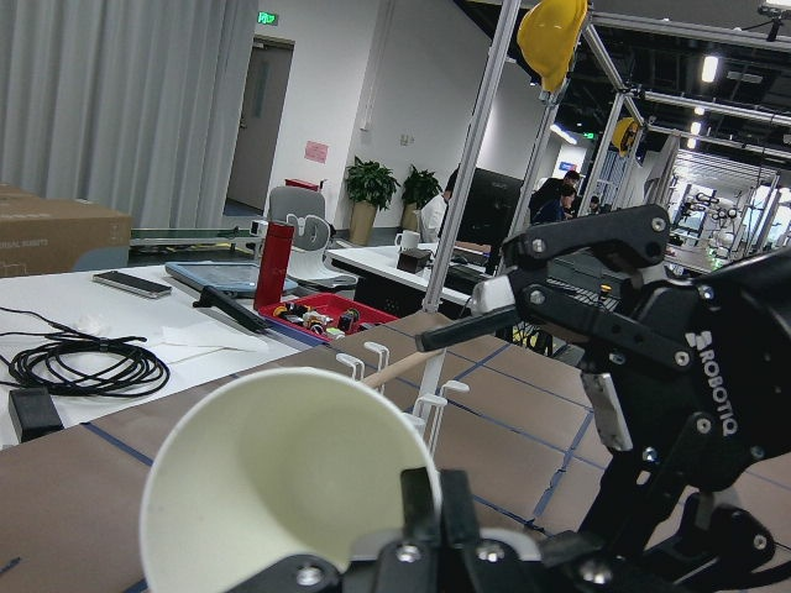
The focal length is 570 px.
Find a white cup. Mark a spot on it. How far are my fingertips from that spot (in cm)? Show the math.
Where the fingertips would meet: pixel (443, 504), depth ≈ 16.0 cm
White cup: pixel (284, 463), depth ≈ 21.0 cm
Forward = object depth - fingertip depth = 21.0 - 16.0 = 5.0 cm
Right of the fingertips ≈ -5.4 cm
Down from the fingertips ≈ 0.3 cm
Total distance = sqrt(forward^2 + right^2 + down^2) = sqrt(5.0^2 + (-5.4)^2 + 0.3^2) = 7.4 cm
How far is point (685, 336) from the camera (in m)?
0.218
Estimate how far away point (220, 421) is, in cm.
19.1
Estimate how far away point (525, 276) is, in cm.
21.3
